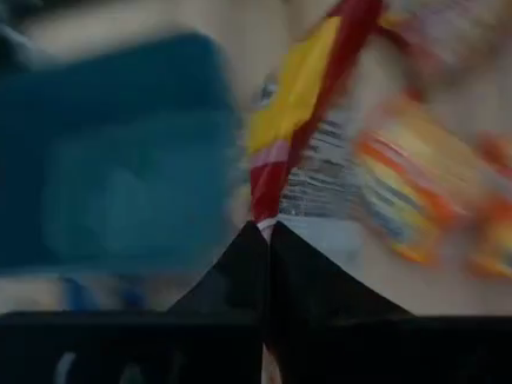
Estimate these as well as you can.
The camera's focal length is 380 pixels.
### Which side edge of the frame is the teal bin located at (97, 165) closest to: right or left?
Left

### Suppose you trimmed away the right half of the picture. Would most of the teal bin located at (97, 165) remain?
Yes

